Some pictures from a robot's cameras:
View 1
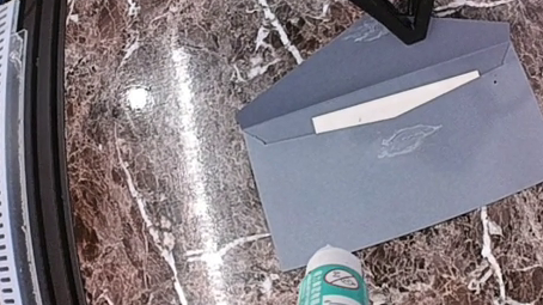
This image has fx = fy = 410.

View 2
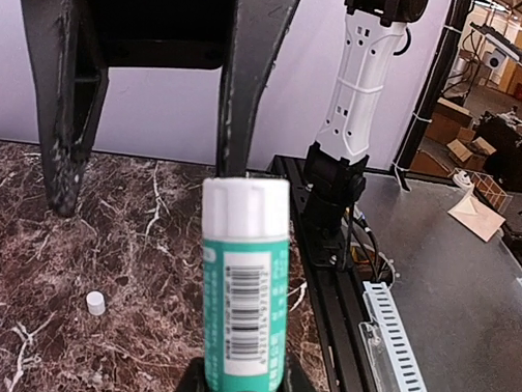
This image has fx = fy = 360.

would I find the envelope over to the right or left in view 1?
Right
